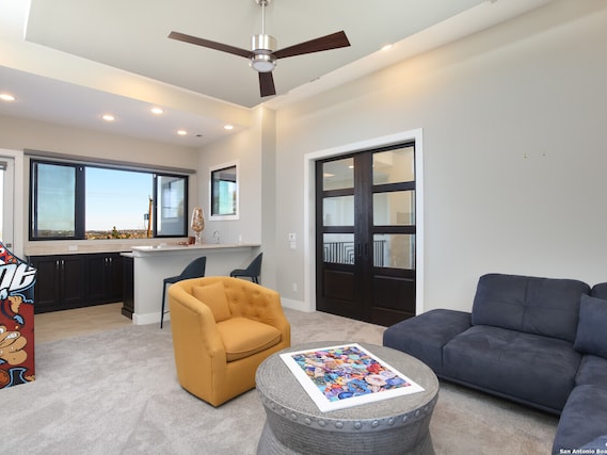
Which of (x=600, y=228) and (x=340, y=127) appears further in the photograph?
(x=340, y=127)

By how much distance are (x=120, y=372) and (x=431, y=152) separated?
3758 mm

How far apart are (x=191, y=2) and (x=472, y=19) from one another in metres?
2.54

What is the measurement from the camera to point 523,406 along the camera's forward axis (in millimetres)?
2330

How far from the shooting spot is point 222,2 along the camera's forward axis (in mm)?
2515

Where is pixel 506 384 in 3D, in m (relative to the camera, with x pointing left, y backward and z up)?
(-1.34, -2.18, -1.03)

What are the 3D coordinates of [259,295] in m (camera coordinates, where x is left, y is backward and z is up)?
(0.39, -3.01, -0.61)

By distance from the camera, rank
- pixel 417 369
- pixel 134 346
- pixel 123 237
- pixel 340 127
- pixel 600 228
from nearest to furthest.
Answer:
pixel 417 369, pixel 600 228, pixel 134 346, pixel 340 127, pixel 123 237

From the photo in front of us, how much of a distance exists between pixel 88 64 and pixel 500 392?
5141mm

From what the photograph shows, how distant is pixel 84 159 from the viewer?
217 inches

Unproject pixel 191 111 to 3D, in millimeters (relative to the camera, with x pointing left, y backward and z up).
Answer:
(1602, -4831, 1667)

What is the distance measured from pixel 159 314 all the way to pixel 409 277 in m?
3.31

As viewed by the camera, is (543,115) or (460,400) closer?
(460,400)

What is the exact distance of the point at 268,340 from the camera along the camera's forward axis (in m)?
2.68

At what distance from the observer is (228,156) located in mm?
6061

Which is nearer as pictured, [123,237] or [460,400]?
[460,400]

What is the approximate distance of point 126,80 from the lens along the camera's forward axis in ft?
13.8

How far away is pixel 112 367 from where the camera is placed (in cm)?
305

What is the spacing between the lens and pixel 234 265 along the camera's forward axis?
5.38 metres

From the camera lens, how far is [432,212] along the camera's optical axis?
3.71 m

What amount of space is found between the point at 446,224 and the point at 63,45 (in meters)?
4.10

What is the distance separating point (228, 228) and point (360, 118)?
3013mm

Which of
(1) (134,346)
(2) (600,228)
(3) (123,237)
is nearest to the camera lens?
(2) (600,228)
